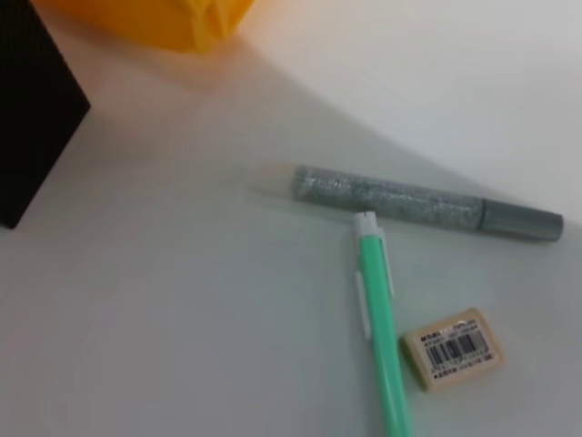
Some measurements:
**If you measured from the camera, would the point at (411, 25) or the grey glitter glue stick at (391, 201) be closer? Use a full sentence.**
Between the point at (411, 25) and the grey glitter glue stick at (391, 201), the one closer to the camera is the grey glitter glue stick at (391, 201).

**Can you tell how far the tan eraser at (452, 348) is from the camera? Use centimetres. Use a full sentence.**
The camera sees the tan eraser at (452, 348) at a depth of 21.4 cm.

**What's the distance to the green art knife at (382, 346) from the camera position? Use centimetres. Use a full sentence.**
The range from the camera to the green art knife at (382, 346) is 21.4 cm.

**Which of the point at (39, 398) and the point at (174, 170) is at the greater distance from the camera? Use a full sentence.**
Looking at the point at (39, 398) and the point at (174, 170), the one further back is the point at (174, 170).

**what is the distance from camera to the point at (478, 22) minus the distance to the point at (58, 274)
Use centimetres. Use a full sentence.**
Relative to the point at (58, 274), the point at (478, 22) is further back by 5.1 cm.

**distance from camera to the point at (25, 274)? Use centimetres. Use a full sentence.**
The estimated depth of the point at (25, 274) from the camera is 23.4 cm.

